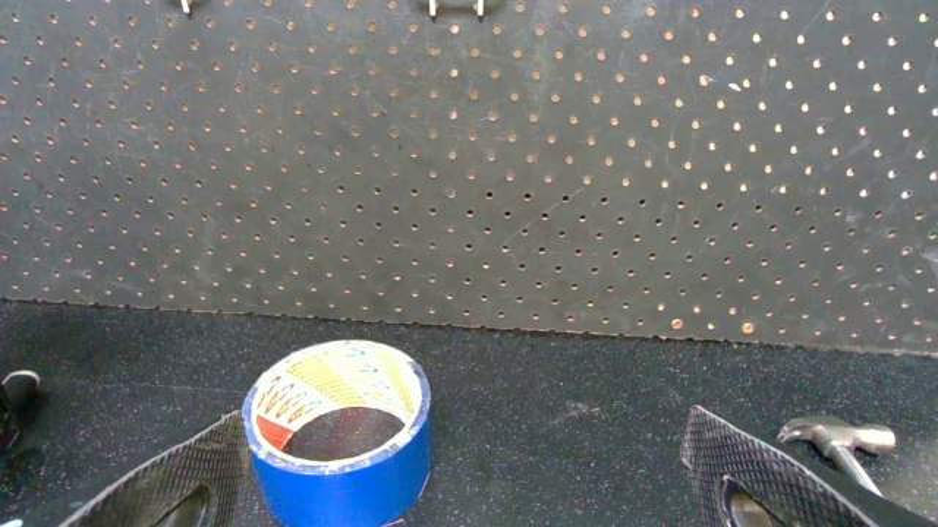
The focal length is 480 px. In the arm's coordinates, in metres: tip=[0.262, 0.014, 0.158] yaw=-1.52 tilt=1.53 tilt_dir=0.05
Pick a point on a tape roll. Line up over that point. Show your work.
Tape roll: at (343, 375)
Spot straight below the gripper: below the picture
Error right in the picture ≈ -0.072 m
Error up in the picture ≈ 0.139 m
Picture right, in the arm's axes = (cos(yaw), sin(yaw)) = (cos(-1.52), sin(-1.52)) = (0.051, -0.999)
Picture up, in the arm's axes = (-sin(yaw), cos(yaw)) = (0.999, 0.051)
Move = error right · picture right + error up · picture up = -0.072 · (0.051, -0.999) + 0.139 · (0.999, 0.051) = (0.135, 0.079) m
New position = tip + move = (0.262, 0.014) + (0.135, 0.079) = (0.397, 0.093) m
Distance to move = √(0.135² + 0.079²) = 0.156 m
Lined up already (within 0.02 m)? 0.156 ≥ 0.02, so no
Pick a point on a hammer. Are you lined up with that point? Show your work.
Hammer: at (836, 436)
Spot straight below the gripper: below the picture
Error right in the picture ≈ 0.208 m
Error up in the picture ≈ 0.117 m
Picture right, in the arm's axes = (cos(yaw), sin(yaw)) = (cos(-1.52), sin(-1.52)) = (0.051, -0.999)
Picture up, in the arm's axes = (-sin(yaw), cos(yaw)) = (0.999, 0.051)
Move = error right · picture right + error up · picture up = 0.208 · (0.051, -0.999) + 0.117 · (0.999, 0.051) = (0.127, -0.202) m
New position = tip + move = (0.262, 0.014) + (0.127, -0.202) = (0.389, -0.188) m
Distance to move = √(0.127² + (-0.202)²) = 0.239 m
Lined up (within 0.02 m)? 0.239 ≥ 0.02, so no
